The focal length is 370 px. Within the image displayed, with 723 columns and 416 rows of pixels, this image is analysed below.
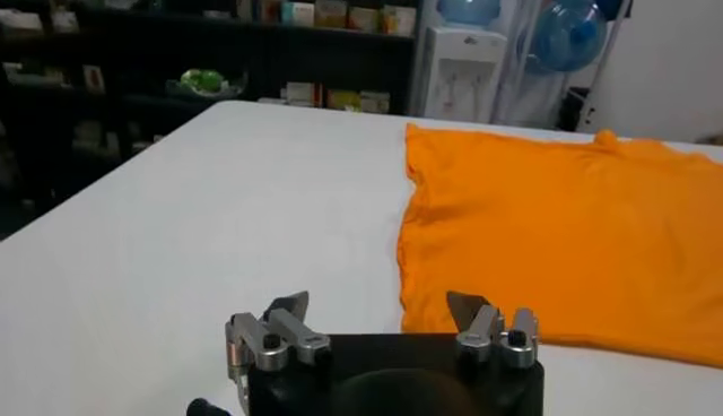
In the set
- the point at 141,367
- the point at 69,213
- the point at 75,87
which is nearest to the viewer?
the point at 141,367

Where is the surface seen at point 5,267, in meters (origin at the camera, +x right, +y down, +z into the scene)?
(-0.271, 0.040, 0.281)

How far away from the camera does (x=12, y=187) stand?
69.79 inches

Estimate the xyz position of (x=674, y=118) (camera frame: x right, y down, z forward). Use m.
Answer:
(1.664, -0.508, 1.960)

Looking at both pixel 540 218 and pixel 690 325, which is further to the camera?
pixel 540 218

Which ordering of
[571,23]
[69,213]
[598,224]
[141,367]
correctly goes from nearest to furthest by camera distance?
[141,367] < [69,213] < [598,224] < [571,23]

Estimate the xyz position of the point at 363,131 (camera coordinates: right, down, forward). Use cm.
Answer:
(0.2, -13.3, 60.5)

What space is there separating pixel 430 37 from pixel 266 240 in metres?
1.514

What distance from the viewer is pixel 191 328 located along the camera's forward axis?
24.4cm

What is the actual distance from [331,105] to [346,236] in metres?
1.656

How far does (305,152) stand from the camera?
1.688 feet

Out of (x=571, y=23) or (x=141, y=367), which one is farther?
(x=571, y=23)

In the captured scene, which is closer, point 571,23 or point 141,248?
point 141,248

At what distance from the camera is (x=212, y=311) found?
0.846 ft

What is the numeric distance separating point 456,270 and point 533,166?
0.289m

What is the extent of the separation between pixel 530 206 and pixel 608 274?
0.385 ft

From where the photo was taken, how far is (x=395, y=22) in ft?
5.203

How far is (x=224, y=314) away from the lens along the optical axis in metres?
0.257

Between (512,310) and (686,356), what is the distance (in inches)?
4.45

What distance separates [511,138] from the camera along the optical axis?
0.605m

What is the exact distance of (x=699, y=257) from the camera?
355 mm

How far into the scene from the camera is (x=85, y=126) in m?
2.007

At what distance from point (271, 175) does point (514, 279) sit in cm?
29.0
